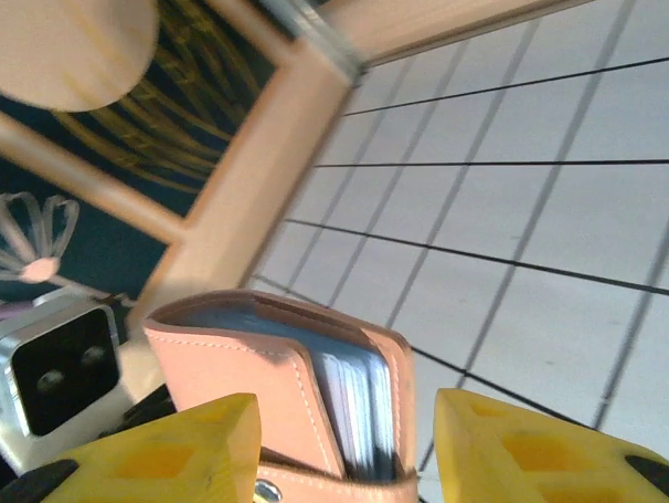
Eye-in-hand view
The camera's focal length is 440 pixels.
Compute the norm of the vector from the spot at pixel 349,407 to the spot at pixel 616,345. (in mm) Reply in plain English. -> Measured in 3D, the distance from the spot at pixel 349,407 to the spot at pixel 616,345 is 251 mm.
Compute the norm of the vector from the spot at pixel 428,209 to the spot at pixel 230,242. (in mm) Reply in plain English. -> Measured in 3D, the distance from the spot at pixel 428,209 to the spot at pixel 230,242 is 388 mm.
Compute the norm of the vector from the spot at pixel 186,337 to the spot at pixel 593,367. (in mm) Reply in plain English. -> Measured in 3D, the distance from the spot at pixel 186,337 to the spot at pixel 593,367 is 273 mm.
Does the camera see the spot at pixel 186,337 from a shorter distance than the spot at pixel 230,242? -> yep
